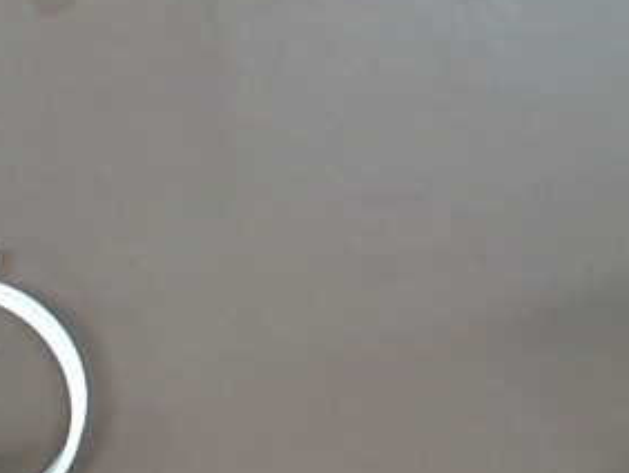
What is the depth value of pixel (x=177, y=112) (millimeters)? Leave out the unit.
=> 527
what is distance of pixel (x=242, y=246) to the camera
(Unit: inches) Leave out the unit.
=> 21.4
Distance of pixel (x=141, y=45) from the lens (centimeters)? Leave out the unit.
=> 51.9
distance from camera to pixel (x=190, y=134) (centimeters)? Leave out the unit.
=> 53.0
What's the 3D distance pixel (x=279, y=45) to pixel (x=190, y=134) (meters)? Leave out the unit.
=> 0.077
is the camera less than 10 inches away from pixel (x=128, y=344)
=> no
